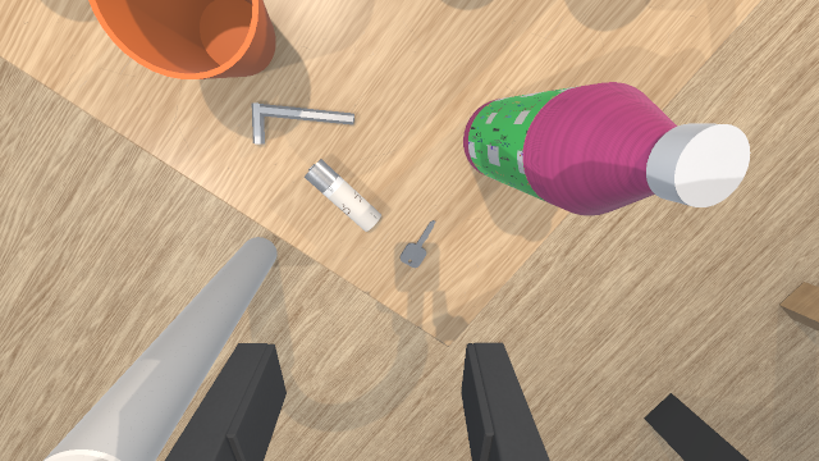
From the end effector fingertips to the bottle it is 13.3cm.
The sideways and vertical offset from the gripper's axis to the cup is 14.1cm left and 9.4cm up.
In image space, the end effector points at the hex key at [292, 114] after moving up.
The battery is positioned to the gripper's left.
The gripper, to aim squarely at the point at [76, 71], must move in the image up.
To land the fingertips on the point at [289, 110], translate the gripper 8.2cm left, 4.1cm up and 21.5cm forward.
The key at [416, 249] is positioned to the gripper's right.
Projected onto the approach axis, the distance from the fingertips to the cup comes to 20.8cm.
